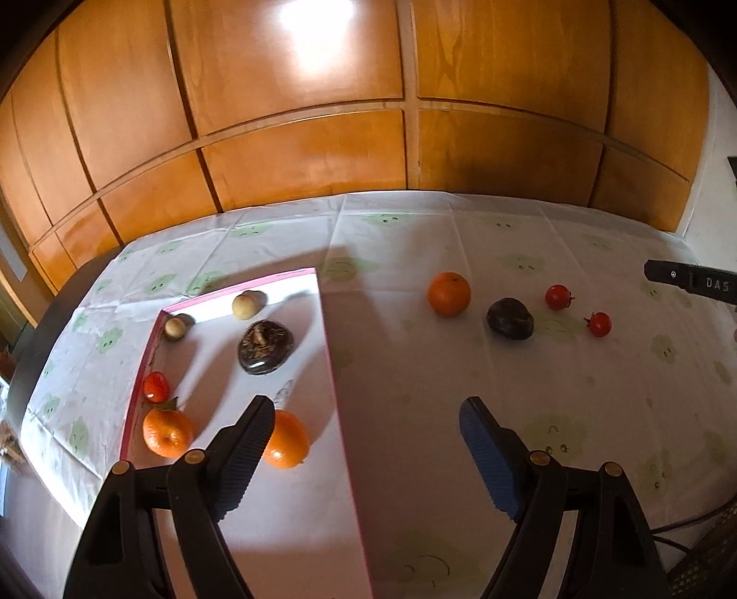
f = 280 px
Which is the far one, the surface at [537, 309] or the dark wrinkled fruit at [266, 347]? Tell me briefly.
Probably the surface at [537, 309].
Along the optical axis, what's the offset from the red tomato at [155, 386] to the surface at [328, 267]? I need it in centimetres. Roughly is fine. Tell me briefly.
Around 12 centimeters, I think.
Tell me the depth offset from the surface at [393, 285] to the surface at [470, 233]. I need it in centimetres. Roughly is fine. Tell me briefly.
6 centimeters more distance.
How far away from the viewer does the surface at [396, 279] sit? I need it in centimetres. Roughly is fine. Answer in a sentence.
Its depth is about 29 centimeters.
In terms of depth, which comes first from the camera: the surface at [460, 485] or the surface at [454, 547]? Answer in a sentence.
The surface at [454, 547] is in front.
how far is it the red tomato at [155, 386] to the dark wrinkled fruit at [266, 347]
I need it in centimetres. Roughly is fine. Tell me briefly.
Close to 12 centimeters.
